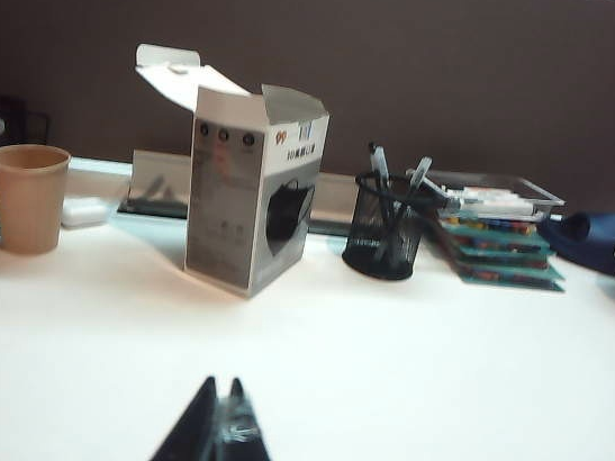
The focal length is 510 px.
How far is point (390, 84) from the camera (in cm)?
72.0
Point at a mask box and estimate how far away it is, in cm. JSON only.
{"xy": [258, 145], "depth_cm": 44.5}
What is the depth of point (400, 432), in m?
0.361
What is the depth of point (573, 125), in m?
0.762
